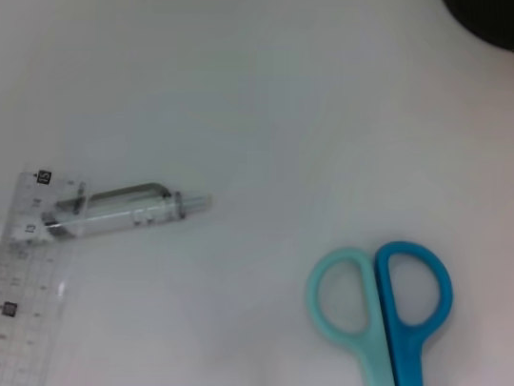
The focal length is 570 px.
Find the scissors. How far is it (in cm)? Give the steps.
Location: (386, 347)
Opposite edges: (309, 313), (448, 313)
Size in pixels = 448 - 309 = 139 px
Physical size ≈ 5.0 cm
Depth = focal length · physical size / size in pixels = 570 · 5.0 / 139 = 20.5 cm
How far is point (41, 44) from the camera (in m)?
0.251
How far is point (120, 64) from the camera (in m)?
0.247
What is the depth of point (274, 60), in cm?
24.4
